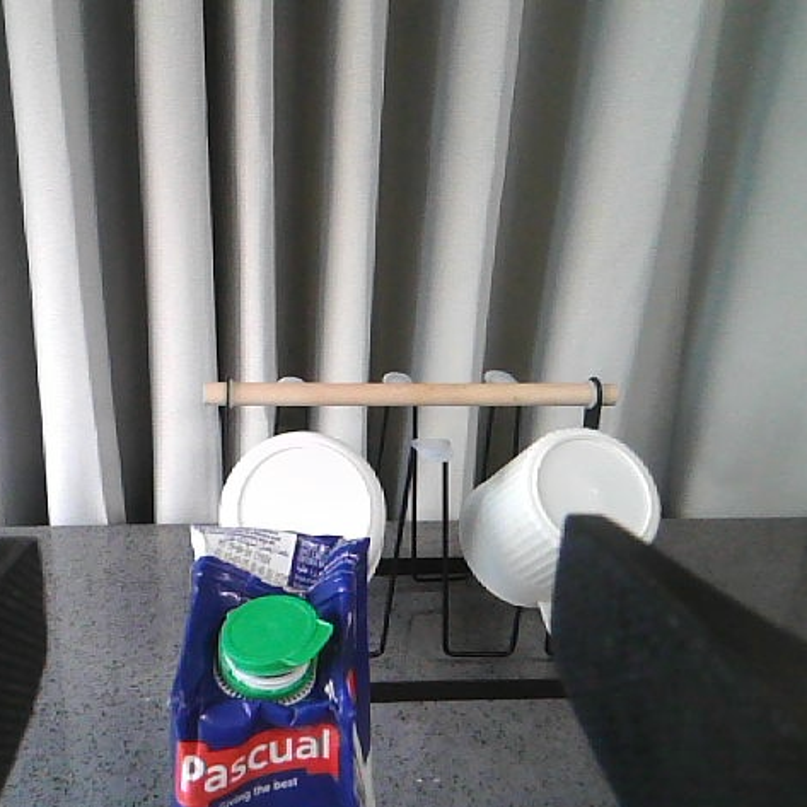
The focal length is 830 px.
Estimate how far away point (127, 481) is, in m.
0.687
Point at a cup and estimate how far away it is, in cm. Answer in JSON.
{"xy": [575, 470], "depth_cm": 44.8}
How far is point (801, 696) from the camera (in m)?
0.069
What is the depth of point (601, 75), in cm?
57.5
